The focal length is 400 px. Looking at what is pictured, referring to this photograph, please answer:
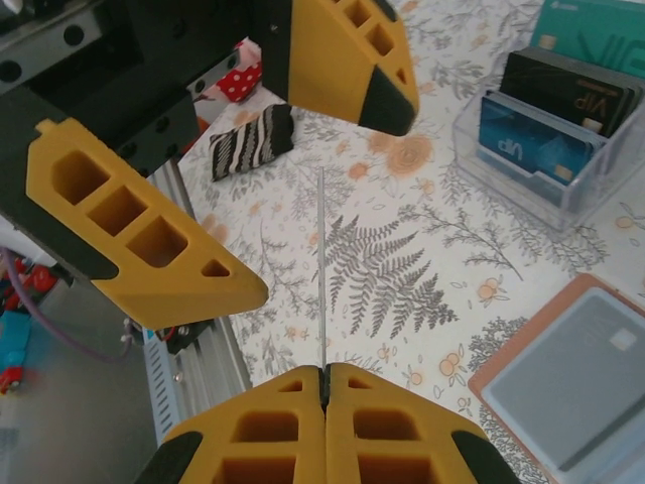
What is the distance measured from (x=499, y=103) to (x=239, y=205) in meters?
0.334

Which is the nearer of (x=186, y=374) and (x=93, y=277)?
(x=93, y=277)

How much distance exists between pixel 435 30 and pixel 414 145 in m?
0.146

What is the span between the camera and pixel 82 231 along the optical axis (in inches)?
3.44

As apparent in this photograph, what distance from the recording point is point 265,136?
1.683ft

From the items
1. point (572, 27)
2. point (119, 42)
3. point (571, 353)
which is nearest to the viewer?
point (119, 42)

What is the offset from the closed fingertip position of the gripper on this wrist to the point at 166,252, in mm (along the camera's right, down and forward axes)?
(-42, -31, 12)

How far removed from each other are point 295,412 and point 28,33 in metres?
0.116

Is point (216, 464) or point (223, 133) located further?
point (223, 133)

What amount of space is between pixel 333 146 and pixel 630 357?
1.072ft

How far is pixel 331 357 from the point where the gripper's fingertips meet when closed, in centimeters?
25.3

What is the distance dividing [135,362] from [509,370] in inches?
17.76

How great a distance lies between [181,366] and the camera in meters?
0.450

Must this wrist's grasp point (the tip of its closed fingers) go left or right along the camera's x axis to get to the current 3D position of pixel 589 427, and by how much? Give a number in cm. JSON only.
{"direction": "right", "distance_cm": 14.2}

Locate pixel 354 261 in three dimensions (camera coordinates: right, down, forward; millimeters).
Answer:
(28, 19, 363)

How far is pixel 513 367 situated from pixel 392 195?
18.1cm

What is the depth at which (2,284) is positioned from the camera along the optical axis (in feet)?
2.972

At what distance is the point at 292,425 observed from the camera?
0.071m

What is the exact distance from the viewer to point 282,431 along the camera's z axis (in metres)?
0.072

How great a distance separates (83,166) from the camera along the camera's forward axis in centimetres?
9.4

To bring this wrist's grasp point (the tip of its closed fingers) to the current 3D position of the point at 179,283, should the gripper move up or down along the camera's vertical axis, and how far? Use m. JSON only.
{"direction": "up", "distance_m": 0.024}

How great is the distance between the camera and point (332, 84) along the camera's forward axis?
6.07 inches

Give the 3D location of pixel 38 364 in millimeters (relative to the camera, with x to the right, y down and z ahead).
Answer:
(-493, 213, 680)

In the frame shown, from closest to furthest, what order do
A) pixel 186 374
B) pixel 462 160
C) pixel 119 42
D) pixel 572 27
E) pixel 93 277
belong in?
pixel 93 277 < pixel 119 42 < pixel 572 27 < pixel 462 160 < pixel 186 374

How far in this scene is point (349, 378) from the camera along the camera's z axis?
0.271 ft

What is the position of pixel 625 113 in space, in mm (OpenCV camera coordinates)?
(170, -72, 222)
